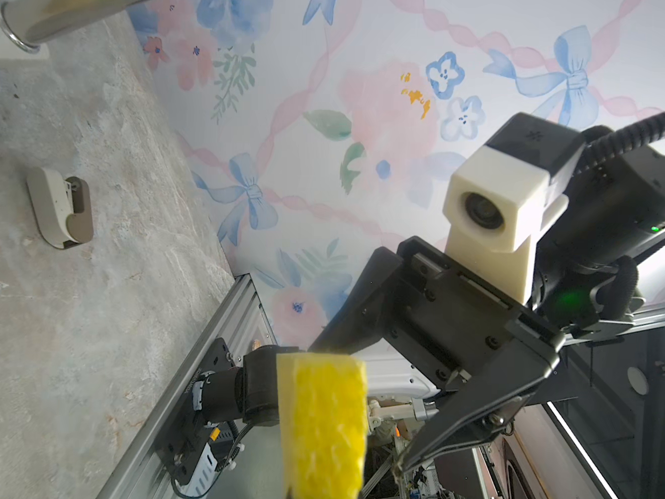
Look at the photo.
[request] So how far away from us is the spot at pixel 109,429 in this picture? Round it.
[reply] 31 centimeters
[request] Estimate the camera's range to the spot at pixel 208,484. Round it.
[reply] 42 centimeters
[request] How far away does the spot at pixel 477,324 sit from the point where this was shot? Round it.
[reply] 19 centimeters
[request] How far does the spot at pixel 352,96 lie from the point of view of this shot? Round it.
[reply] 61 centimeters
[request] How far does the spot at pixel 208,484 sit from the spot at pixel 181,83? Round it.
[reply] 61 centimeters
[request] What's nearer the camera in this picture, the spot at pixel 334,360 or the spot at pixel 181,83?
[reply] the spot at pixel 334,360
